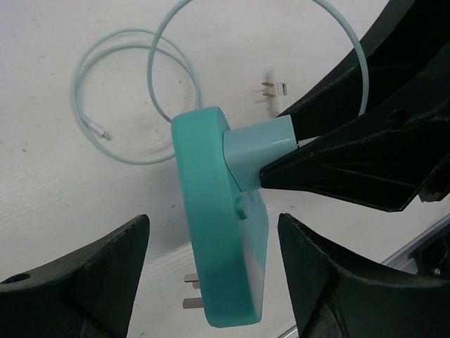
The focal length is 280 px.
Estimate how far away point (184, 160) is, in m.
0.164
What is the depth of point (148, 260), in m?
0.274
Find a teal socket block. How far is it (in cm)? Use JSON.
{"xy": [227, 215], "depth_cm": 15.8}
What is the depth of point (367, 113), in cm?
12.7
